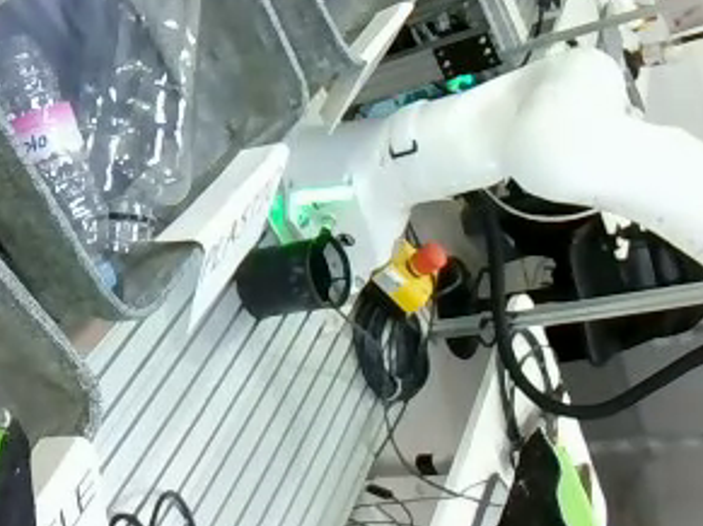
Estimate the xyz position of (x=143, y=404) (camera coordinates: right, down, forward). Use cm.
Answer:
(-19.3, 13.4, 80.0)

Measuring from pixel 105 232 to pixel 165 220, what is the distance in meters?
0.05

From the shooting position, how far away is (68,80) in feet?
1.92

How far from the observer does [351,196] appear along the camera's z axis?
3.314ft

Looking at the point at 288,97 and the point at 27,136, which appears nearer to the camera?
the point at 27,136

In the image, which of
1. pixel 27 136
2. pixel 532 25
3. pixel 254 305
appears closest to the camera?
pixel 27 136

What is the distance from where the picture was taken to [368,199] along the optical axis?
1015mm

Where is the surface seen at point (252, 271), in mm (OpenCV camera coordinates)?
(-108, 9, 955)

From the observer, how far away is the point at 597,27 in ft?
6.82

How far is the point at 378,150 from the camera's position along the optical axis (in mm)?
984

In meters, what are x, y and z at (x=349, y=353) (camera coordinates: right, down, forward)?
(-0.002, 0.117, 1.136)

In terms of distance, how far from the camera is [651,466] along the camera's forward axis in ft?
9.72

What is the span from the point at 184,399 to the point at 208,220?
329 mm

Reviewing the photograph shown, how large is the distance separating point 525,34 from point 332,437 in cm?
125.9

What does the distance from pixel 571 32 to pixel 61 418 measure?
74.14 inches

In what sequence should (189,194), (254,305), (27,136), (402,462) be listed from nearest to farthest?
(27,136)
(189,194)
(254,305)
(402,462)

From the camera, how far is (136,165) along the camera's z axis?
0.63 m

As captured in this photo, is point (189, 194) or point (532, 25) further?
point (532, 25)

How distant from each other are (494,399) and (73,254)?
88.9 cm

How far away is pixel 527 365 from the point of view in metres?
1.37

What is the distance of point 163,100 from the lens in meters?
0.67

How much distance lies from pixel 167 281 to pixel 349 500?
0.63 meters

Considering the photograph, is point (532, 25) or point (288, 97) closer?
point (288, 97)
